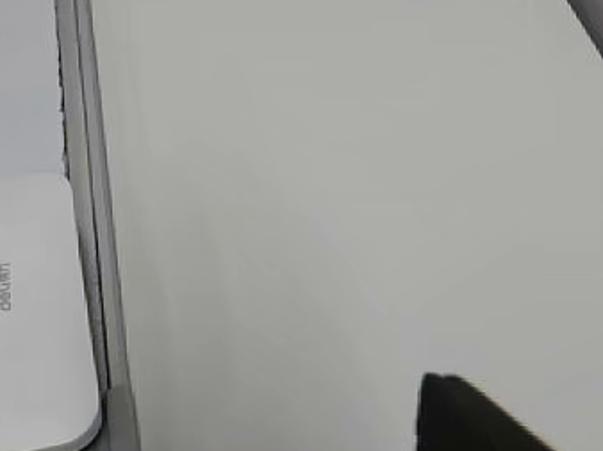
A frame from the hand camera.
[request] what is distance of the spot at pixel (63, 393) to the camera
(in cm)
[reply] about 31.6 centimetres
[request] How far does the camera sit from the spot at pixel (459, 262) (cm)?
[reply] about 41.1 centimetres
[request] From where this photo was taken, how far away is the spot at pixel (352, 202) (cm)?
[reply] about 42.9 centimetres
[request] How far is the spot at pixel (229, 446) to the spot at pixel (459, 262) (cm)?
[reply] about 13.8 centimetres
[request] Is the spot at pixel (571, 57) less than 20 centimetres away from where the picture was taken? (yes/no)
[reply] no
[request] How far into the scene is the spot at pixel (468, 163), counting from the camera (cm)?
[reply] about 44.9 centimetres
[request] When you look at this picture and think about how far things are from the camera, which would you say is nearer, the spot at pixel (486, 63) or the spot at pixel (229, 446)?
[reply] the spot at pixel (229, 446)
